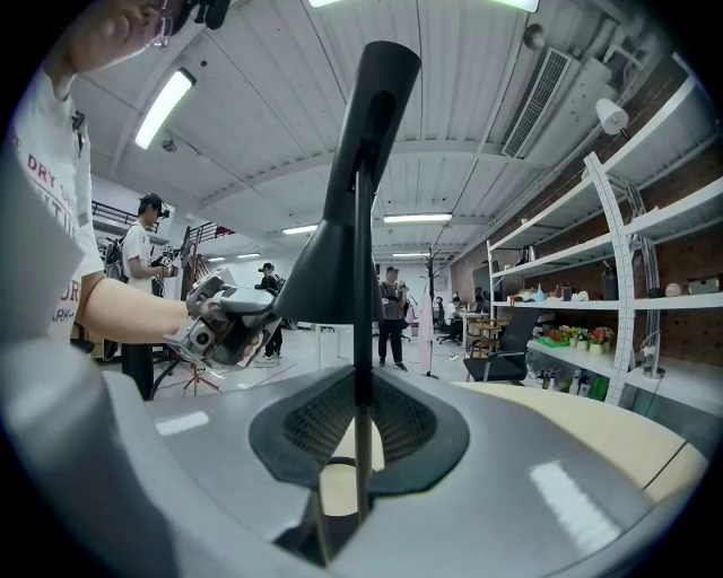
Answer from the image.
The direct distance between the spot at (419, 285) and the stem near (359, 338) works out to 15.4 ft.
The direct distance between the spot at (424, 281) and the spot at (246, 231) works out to 16.3 ft.
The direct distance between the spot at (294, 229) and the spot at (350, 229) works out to 12.0 ft.
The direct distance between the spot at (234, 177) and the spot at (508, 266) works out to 13.9 ft.
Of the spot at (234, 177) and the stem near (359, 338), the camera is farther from the spot at (234, 177).
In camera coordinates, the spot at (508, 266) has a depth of 6.6 ft.
